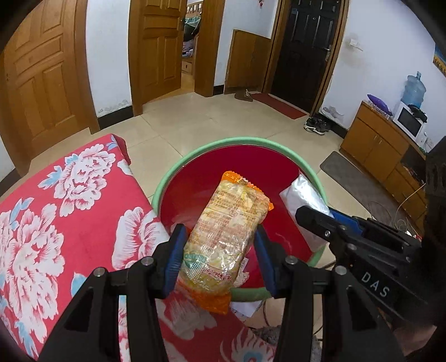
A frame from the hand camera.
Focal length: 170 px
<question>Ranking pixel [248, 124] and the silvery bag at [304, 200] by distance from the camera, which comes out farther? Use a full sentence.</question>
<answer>In terms of distance to the camera, between pixel [248, 124] and the silvery bag at [304, 200] the larger belongs to pixel [248, 124].</answer>
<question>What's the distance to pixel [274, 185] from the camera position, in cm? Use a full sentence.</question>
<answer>In camera coordinates, pixel [274, 185] has a depth of 31.2 cm.</answer>
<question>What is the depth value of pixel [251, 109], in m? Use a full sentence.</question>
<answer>The range from the camera to pixel [251, 109] is 1.729 m.</answer>
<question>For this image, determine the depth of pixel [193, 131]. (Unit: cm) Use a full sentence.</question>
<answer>The z-distance from the camera to pixel [193, 131] is 128.2 cm.</answer>
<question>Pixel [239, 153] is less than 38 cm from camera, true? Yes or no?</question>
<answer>yes</answer>
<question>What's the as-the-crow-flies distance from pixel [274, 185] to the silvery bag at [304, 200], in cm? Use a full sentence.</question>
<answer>From pixel [274, 185] to the silvery bag at [304, 200] it is 17.5 cm.</answer>
